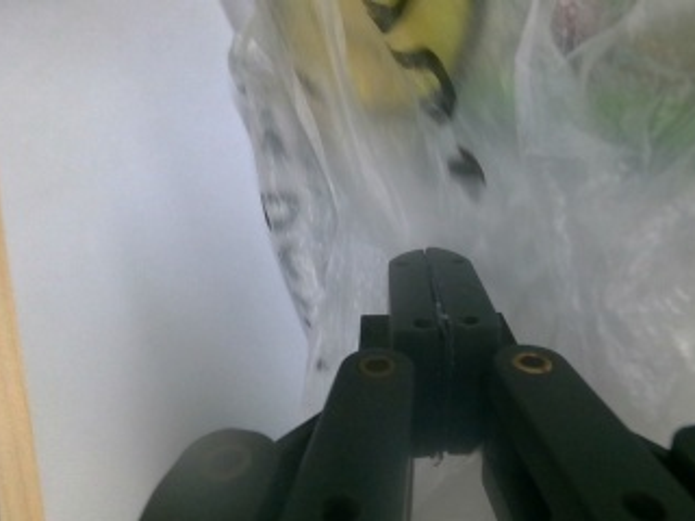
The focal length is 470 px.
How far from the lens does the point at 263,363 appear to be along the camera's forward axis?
14.3 centimetres

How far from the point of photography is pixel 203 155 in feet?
0.55

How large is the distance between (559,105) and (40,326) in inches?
7.04

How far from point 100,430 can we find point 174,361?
0.03 metres

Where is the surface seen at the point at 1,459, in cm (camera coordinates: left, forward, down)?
(10.9, 15.8, 6.3)

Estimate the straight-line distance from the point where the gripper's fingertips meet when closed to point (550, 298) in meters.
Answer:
0.04

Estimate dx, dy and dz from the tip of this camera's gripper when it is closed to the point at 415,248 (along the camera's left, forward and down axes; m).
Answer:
(-0.001, 0.016, -0.010)

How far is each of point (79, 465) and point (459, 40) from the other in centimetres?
17.2

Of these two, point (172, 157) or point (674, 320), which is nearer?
point (674, 320)

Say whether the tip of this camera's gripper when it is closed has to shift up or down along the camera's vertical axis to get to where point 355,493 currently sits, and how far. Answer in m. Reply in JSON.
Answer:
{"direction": "down", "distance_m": 0.018}

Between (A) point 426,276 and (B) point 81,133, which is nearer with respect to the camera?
(A) point 426,276

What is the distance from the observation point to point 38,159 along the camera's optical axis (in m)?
0.18

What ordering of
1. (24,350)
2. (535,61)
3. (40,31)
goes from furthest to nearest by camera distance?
(40,31) → (24,350) → (535,61)

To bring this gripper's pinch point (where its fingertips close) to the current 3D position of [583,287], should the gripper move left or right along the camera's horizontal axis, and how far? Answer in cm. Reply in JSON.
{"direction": "right", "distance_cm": 4.7}

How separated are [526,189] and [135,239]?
12.6cm

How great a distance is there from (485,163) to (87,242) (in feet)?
0.44

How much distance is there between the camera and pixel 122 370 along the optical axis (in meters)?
0.15

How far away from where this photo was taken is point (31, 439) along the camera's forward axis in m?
0.15

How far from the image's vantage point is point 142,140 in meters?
0.17

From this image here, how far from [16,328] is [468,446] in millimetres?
159

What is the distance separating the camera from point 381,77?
0.14 m

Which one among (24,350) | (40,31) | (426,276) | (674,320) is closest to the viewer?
(426,276)

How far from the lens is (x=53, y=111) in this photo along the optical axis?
0.600 feet

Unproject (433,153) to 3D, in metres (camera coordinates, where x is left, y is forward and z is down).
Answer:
(-0.026, 0.139, -0.032)

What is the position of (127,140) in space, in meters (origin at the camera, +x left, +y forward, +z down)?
(0.078, 0.174, -0.043)

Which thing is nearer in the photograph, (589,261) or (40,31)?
(589,261)

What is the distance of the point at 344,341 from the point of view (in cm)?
12.7
